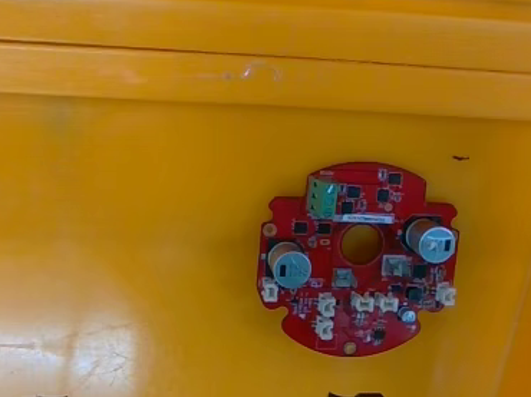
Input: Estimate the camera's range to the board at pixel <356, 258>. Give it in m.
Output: Measured from the camera, the board at pixel <356, 258> is 0.258 m away.
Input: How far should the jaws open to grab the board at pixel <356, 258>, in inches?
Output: The board at pixel <356, 258> is roughly 3.5 in across.
